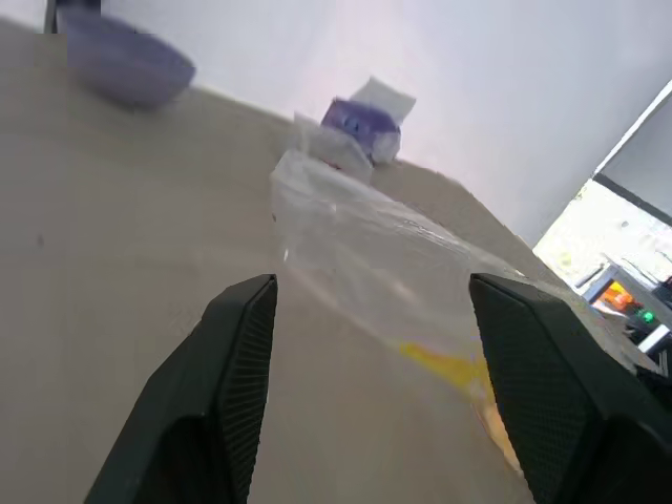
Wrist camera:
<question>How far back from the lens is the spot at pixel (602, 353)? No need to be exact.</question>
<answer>0.07 m, roughly.</answer>
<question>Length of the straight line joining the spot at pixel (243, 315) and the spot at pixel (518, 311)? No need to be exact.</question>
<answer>I get 0.05 m.</answer>
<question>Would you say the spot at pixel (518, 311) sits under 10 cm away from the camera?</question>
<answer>yep</answer>
